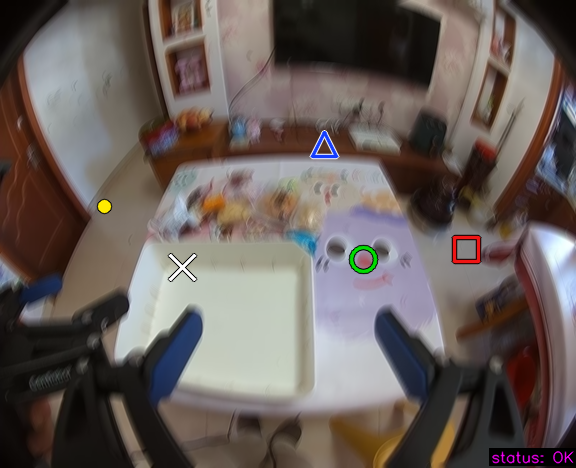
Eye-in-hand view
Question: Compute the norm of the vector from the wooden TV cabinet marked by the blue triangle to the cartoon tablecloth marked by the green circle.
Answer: about 1.06 meters

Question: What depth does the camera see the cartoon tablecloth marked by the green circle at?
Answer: about 0.44 meters

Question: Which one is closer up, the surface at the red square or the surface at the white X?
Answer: the surface at the white X

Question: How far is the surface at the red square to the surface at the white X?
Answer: about 1.74 meters

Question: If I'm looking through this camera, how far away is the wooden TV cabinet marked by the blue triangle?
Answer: about 1.26 meters

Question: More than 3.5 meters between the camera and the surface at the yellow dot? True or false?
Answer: false

